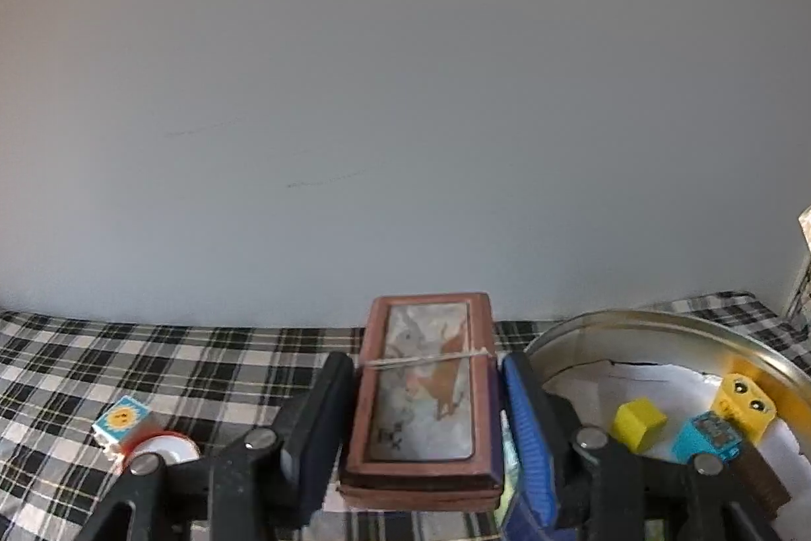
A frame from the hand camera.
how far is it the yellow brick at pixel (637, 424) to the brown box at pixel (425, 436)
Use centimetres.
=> roughly 20.4 cm
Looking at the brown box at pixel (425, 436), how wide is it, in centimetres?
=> roughly 3.7 cm
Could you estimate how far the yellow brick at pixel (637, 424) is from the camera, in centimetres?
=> roughly 22.6 cm
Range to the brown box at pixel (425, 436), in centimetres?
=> roughly 9.4 cm
